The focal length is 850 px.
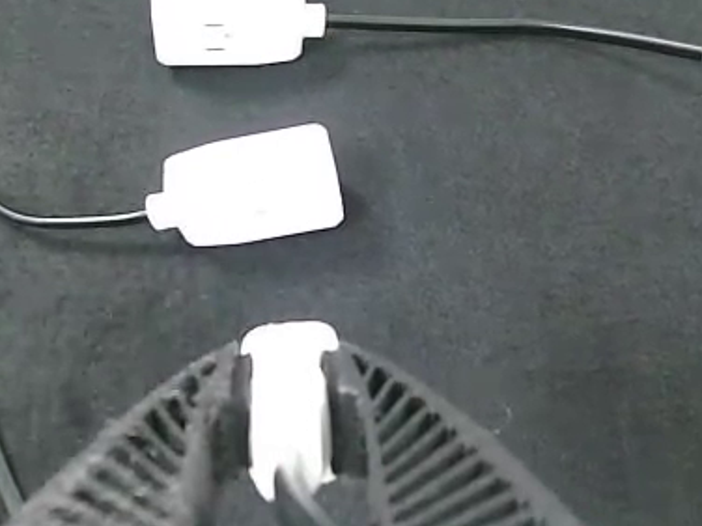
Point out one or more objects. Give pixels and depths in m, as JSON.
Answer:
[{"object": "white corded block", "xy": [292, 426], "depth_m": 0.119}]

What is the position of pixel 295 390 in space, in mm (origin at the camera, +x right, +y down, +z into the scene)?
(-8, 18, 123)

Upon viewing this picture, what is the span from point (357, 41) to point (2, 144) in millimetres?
119

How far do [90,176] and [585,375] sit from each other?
159 millimetres

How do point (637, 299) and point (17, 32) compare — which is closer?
point (637, 299)

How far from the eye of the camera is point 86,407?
0.234 m

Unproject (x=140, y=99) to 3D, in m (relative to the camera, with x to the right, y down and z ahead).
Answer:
(-0.068, -0.053, 0.274)

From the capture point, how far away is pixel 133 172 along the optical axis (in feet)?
0.863

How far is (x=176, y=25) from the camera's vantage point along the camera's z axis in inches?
10.26

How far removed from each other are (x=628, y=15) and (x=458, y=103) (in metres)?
0.066

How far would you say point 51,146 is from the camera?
0.879 ft

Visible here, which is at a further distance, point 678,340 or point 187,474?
point 678,340

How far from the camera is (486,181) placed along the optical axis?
0.257 m

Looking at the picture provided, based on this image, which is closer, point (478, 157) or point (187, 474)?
point (187, 474)

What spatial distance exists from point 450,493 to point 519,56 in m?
0.205

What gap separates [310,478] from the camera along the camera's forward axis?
11.7 cm

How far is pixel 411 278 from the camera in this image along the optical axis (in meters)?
0.245

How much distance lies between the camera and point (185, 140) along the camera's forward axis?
267 millimetres
